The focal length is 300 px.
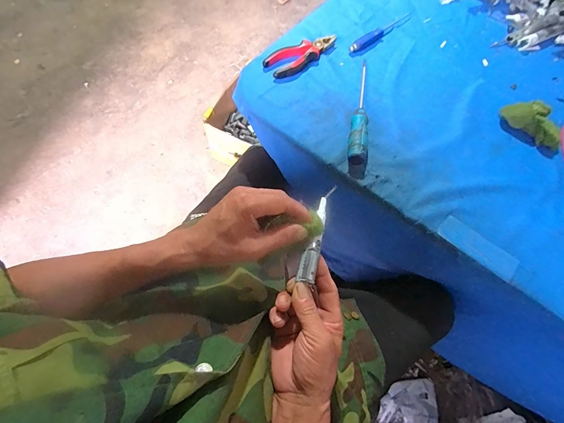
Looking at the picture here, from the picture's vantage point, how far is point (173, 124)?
1.264 metres

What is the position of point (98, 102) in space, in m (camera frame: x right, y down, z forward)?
(-0.789, -0.469, 1.275)

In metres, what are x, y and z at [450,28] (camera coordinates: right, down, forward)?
(0.362, -0.395, 0.639)

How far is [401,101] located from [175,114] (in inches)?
40.90

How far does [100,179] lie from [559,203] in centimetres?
130.7

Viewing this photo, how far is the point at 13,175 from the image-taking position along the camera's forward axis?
1113 millimetres

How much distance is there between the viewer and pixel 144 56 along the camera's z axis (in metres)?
1.408

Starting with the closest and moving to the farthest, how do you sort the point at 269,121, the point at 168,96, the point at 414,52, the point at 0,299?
the point at 0,299 < the point at 269,121 < the point at 414,52 < the point at 168,96

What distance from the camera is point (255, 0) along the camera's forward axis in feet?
5.312

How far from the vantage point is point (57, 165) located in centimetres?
113.7

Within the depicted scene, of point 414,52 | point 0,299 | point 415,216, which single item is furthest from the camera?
point 414,52

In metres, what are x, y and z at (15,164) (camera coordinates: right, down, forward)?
(-1.011, -0.178, 1.125)

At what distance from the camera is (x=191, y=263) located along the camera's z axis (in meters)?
0.315

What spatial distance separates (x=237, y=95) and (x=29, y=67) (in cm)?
137.8

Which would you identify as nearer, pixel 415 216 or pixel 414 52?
pixel 415 216

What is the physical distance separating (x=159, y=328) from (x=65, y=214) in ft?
3.257

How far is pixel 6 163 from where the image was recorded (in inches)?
43.92

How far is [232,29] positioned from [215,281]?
4.948 feet

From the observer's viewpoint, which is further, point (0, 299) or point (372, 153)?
point (372, 153)

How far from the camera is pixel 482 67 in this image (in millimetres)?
593

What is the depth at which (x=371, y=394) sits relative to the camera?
1.447 ft

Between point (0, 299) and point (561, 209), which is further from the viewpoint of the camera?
point (561, 209)

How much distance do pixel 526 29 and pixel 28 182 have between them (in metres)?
1.557
